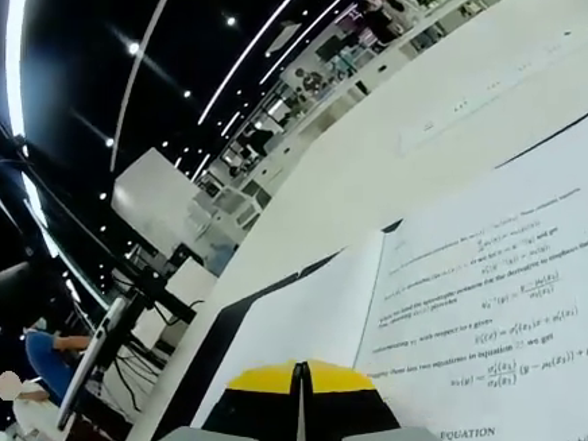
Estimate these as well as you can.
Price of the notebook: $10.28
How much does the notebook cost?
$10.28
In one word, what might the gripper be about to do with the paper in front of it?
Page-turning
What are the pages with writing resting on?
A pale tabletop
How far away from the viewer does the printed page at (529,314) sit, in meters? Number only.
0.066
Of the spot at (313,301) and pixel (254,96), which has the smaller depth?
spot at (313,301)
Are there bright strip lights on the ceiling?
Yes, there are long bright strip lights overhead.
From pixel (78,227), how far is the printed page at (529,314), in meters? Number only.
0.672
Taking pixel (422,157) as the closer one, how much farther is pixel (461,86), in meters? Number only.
0.035
